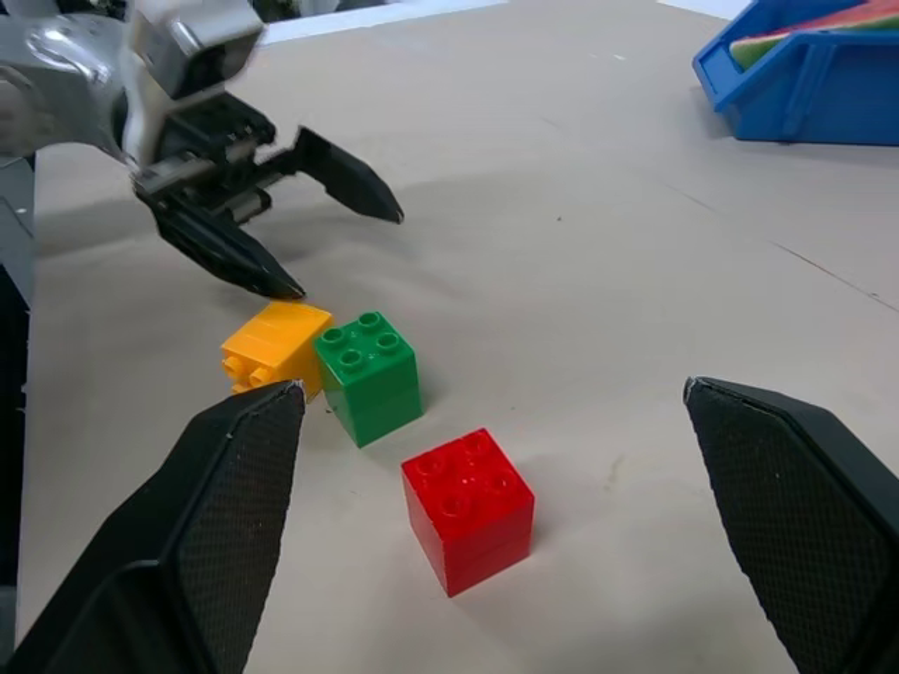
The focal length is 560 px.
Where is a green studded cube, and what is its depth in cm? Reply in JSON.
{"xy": [370, 372], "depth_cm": 20.8}
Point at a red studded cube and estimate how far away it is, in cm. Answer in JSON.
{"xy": [469, 501], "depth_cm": 16.3}
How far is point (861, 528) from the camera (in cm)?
6.1
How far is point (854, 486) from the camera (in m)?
0.064
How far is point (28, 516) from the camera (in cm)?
21.1
